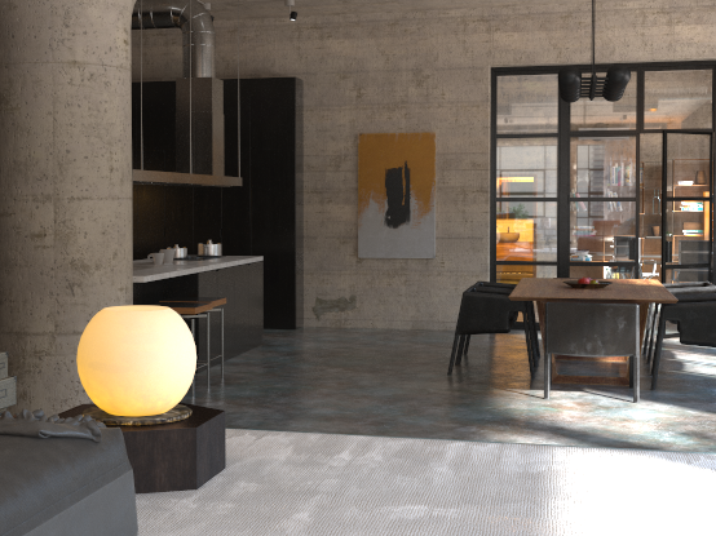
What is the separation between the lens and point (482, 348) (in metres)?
12.1

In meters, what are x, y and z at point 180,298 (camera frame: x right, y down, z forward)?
(-1.52, 0.27, 9.71)

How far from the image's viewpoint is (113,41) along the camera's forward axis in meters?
8.07

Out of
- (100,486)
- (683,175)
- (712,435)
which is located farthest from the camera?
(683,175)

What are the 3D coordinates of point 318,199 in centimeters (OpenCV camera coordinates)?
(-49, -84, 1400)

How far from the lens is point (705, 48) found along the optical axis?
13.1 meters

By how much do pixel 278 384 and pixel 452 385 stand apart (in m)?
1.45

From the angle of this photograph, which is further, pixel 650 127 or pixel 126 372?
pixel 650 127

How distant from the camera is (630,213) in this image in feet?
44.6

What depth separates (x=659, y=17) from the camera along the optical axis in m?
13.2

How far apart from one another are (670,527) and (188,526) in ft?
5.13

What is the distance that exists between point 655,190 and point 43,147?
45.3 feet

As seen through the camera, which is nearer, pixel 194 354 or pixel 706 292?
pixel 194 354

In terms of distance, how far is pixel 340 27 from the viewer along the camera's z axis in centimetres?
1383

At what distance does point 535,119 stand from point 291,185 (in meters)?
2.99

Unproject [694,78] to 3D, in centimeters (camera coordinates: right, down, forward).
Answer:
(382, -217, 1337)

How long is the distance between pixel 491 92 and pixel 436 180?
4.05 feet

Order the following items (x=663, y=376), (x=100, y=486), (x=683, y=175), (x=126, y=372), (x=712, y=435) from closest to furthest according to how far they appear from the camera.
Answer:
(x=100, y=486) → (x=126, y=372) → (x=712, y=435) → (x=663, y=376) → (x=683, y=175)

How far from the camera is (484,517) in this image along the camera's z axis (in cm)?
390

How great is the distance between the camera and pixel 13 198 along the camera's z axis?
7895 mm

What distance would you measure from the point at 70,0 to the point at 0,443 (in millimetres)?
5340

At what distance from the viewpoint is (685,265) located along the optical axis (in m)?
13.2

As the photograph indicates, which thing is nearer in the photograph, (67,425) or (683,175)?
(67,425)
